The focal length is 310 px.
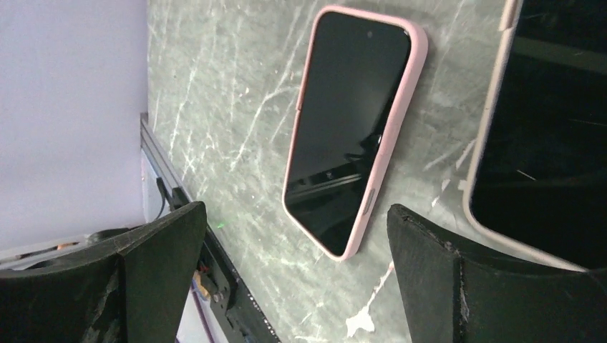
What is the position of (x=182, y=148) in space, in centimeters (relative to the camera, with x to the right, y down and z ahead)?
(-18.4, -3.1, 44.9)

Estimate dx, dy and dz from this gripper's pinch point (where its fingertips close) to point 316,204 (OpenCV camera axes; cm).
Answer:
(1.1, 0.5, 6.6)

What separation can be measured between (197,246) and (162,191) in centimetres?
36.8

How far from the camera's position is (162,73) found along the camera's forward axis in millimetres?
458

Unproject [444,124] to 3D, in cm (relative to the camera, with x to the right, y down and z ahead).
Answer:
(6.6, -2.2, 15.0)

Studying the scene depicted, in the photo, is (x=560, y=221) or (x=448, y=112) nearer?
(x=560, y=221)

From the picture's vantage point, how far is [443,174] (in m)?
0.155

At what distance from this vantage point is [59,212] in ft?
1.963

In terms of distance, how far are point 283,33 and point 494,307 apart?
0.718 ft

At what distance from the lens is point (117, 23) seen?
471 mm

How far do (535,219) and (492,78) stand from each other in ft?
0.186

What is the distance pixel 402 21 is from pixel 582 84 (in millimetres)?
76

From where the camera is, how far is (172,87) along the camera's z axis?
433 millimetres

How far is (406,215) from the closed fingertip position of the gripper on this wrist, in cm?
5.2

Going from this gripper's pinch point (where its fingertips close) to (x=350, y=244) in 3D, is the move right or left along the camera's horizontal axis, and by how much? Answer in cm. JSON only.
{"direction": "right", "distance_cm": 3.2}

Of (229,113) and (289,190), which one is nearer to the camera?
(289,190)

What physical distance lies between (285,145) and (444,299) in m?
0.185

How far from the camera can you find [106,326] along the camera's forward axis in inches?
2.99

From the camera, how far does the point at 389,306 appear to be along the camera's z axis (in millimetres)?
197

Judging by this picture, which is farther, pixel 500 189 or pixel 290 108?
pixel 290 108

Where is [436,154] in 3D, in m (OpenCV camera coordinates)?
(0.064, -0.008, 0.156)

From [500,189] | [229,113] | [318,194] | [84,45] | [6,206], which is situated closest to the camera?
[500,189]

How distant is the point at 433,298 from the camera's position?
0.308 ft

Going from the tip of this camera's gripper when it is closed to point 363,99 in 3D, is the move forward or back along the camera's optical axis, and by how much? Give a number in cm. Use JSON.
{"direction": "forward", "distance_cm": 2.0}

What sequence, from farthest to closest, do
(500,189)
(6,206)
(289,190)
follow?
(6,206), (289,190), (500,189)

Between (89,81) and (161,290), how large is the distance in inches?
20.79

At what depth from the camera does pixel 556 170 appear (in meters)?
0.111
